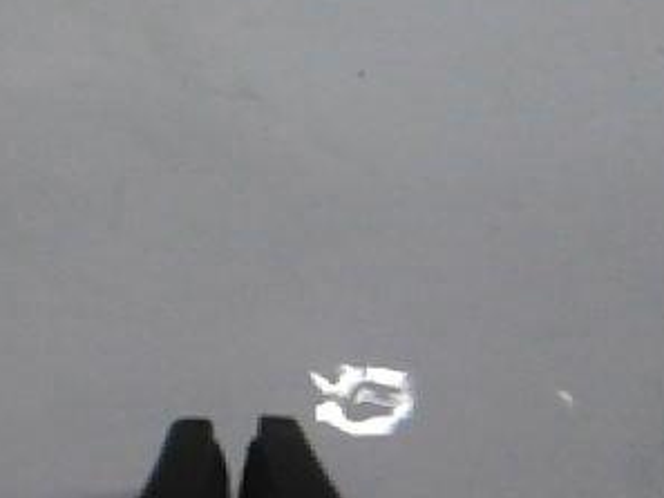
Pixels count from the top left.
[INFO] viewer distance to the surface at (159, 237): 5.8 inches.
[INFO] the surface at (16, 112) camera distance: 5.8 inches.
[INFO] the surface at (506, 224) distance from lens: 6.0 inches.
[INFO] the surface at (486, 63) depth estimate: 6.0 inches.
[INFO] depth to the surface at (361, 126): 5.9 inches.
